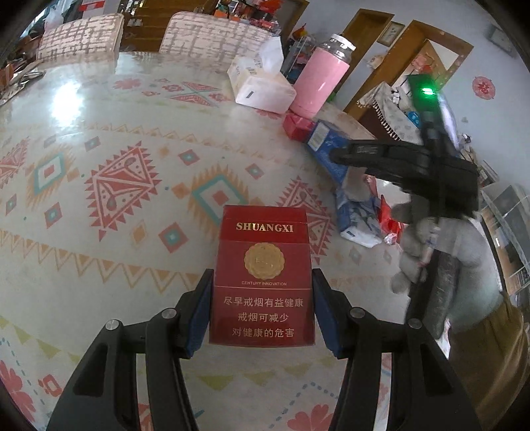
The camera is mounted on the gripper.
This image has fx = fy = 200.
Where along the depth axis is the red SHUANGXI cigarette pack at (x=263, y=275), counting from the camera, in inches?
4.3 in
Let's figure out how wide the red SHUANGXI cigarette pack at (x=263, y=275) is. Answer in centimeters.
5.4 cm
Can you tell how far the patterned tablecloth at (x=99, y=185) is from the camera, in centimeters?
13.1 cm
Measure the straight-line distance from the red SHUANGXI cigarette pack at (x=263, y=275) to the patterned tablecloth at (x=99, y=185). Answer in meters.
0.156 m
